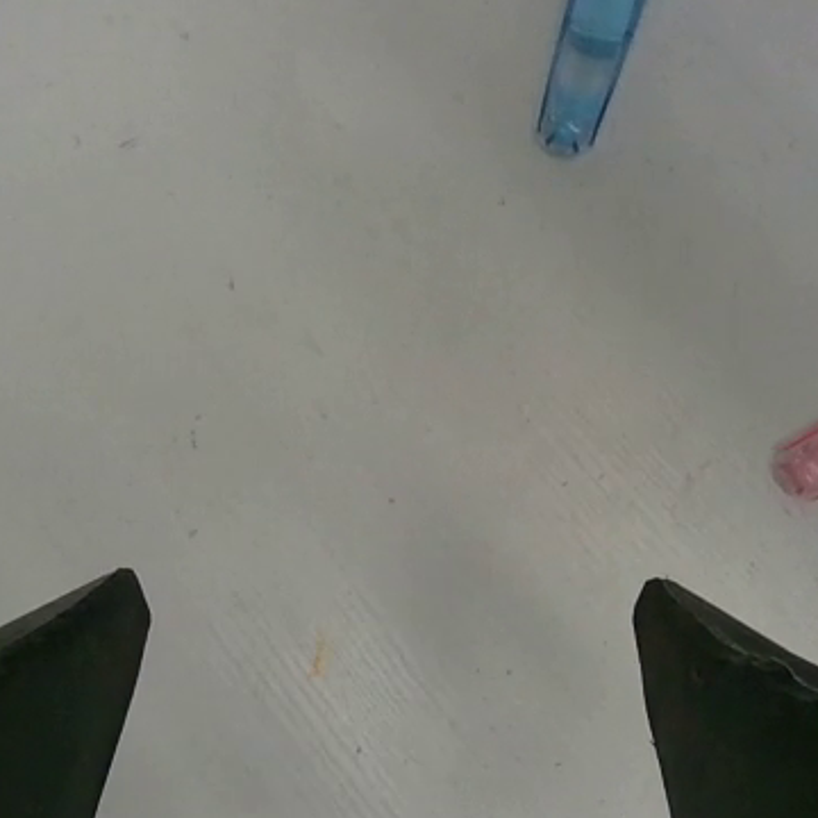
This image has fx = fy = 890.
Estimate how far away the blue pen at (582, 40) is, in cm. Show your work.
True span ≈ 2.4 cm
Opposite edges: (559, 33), (626, 53)
Span in pixels = √((626 - 559)² + (53 - 33)²) = 70 px
Distance from the camera = focal length · true span / span in pixels = 890 · 2.4 / 70 = 30.5 cm
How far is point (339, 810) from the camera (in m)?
0.308
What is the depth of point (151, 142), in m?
0.324
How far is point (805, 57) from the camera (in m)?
0.301
